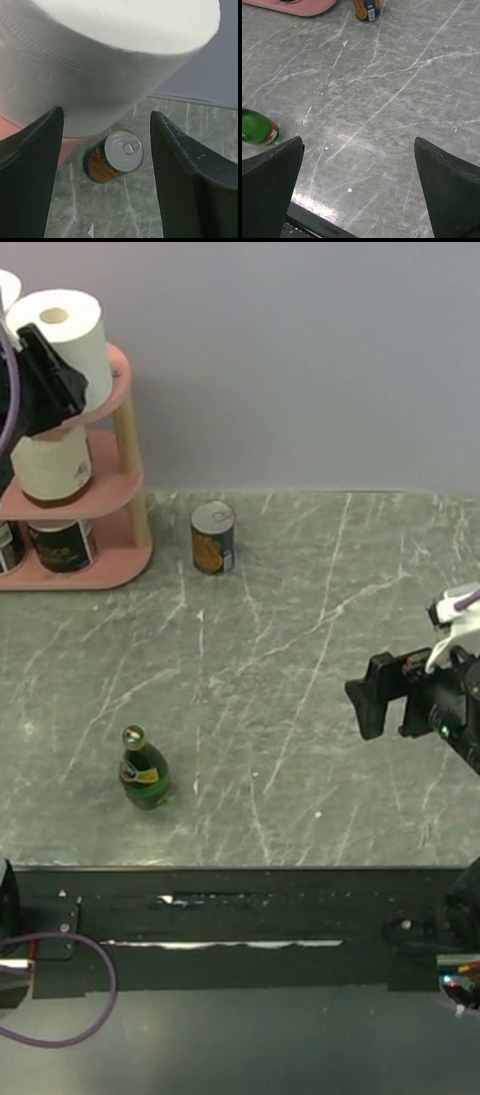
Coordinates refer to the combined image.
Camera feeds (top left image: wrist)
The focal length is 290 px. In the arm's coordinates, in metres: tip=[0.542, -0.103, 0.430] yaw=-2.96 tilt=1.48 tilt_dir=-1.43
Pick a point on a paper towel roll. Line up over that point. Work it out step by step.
Paper towel roll: pixel (96, 14)
Where the gripper would land: (105, 116)
Offset right in the image ≈ -0.029 m
Offset up in the image ≈ 0.010 m
Image right, in the arm's axes = (cos(yaw), sin(yaw)) = (cos(-2.96), sin(-2.96)) = (-0.984, -0.181)
Image up, in the arm's axes = (-sin(yaw), cos(yaw)) = (0.181, -0.984)
Move = offset right × image right + offset up × image up = -0.029 × (-0.984, -0.181) + 0.010 × (0.181, -0.984) = (0.030, -0.005) m
Target = tip + move = (0.542, -0.103) + (0.030, -0.005) = (0.572, -0.108) m
Distance to move = √(0.030² + (-0.005)²) = 0.030 m
Already lined up (within 0.02 m)? 0.030 ≥ 0.02, so no
